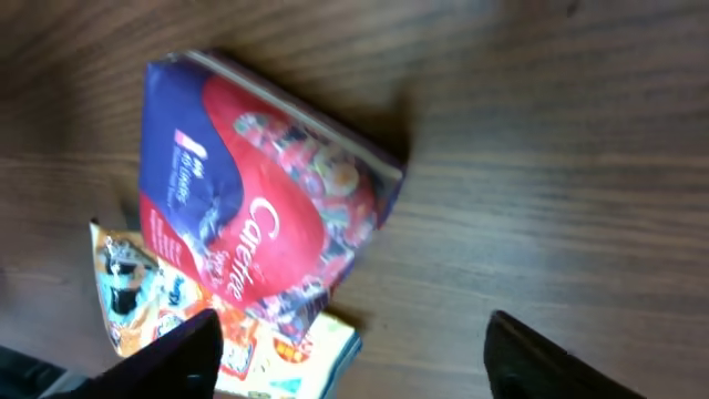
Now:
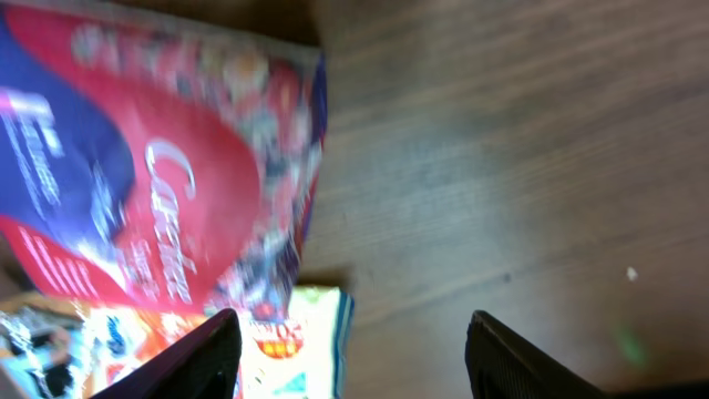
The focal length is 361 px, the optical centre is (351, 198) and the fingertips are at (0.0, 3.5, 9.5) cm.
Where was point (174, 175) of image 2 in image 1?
[265, 223]
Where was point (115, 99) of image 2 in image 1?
[248, 163]
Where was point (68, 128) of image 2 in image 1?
[211, 168]
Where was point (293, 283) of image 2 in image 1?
[317, 316]
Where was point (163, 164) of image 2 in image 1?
[261, 213]
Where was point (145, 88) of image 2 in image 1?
[270, 164]
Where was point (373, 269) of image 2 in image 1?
[388, 324]
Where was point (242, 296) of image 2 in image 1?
[276, 314]
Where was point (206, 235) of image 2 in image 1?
[269, 267]
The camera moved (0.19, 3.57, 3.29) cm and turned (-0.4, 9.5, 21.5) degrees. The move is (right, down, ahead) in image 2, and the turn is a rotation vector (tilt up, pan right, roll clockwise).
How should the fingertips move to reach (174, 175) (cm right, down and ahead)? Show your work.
Same point in image 1: (265, 223)
Lens distortion: small
Without the rotation = (265, 223) rotated by (0.4, -9.5, -21.5) degrees = (216, 265)
Parallax in y = 265 − 175 = 90 px
Pixels from centre = 265 − 198 = 67 px
Depth = (focal length × move down − pixels from centre × move ahead) ÷ parallax = (361 × 3.57 − 67 × 3.29) ÷ 90 = (1288.77 − 220.43) ÷ 90 = 1068.34 ÷ 90 = 11.9 cm
Right of the camera = (x − centre x) × depth ÷ focal length = (174 − 351) × 11.9 ÷ 361 = -5.8 cm
Down from the camera = (y − centre y) × depth ÷ focal length = (175 − 198) × 11.9 ÷ 361 = -0.8 cm
From the fingertips = (right, down, depth) − fingertips = (-5.8, -0.8, 11.9) − (0.0, 3.5, 9.5) = (-5.8, -4.3, 2.4) cm
Between the fingers? no
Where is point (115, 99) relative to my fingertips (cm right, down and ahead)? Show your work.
Same point in image 1: (248, 163)
Lens distortion: small
Without the rotation = (248, 163) rotated by (0.4, -9.5, -21.5) degrees = (174, 213)
Parallax in y = 213 − 99 = 114 px
Pixels from centre = 213 − 198 = 15 px
Depth = (focal length × move down − pixels from centre × move ahead) ÷ parallax = (361 × 3.57 − 15 × 3.29) ÷ 114 = (1288.77 − 49.35) ÷ 114 = 1239.42 ÷ 114 = 10.9 cm
Right of the camera = (x − centre x) × depth ÷ focal length = (115 − 351) × 10.9 ÷ 361 = -7.1 cm
Down from the camera = (y − centre y) × depth ÷ focal length = (99 − 198) × 10.9 ÷ 361 = -3.0 cm
From the fingertips = (right, down, depth) − fingertips = (-7.1, -3.0, 10.9) − (0.0, 3.5, 9.5) = (-7.1, -6.5, 1.4) cm
Between the fingers? no
